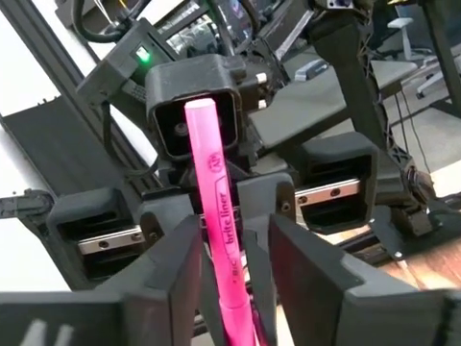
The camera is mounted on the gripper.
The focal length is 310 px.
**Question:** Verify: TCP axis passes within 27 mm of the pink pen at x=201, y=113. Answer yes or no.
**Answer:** No

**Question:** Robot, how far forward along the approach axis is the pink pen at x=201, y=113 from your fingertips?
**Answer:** Approx. 1 cm

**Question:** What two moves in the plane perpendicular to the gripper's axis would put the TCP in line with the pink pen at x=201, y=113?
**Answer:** Left: 1 cm and up: 4 cm

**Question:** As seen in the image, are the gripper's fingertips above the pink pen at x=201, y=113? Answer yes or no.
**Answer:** No

